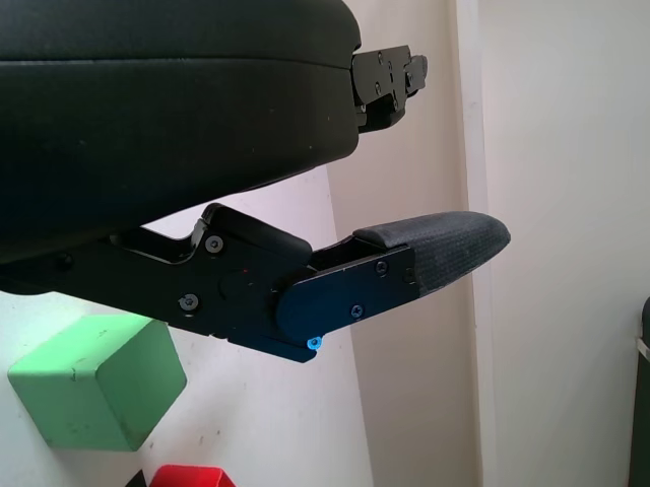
> How far back from the lens is the green block (cm)? No need to be exact. Say it as you would aloud.
Sixteen centimetres
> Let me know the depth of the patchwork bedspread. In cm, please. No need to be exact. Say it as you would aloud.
Not found
> How much distance separates the camera from the point at column 393, row 424 (cm)? No need to be exact. Say it as you would aloud.
Seventy-six centimetres
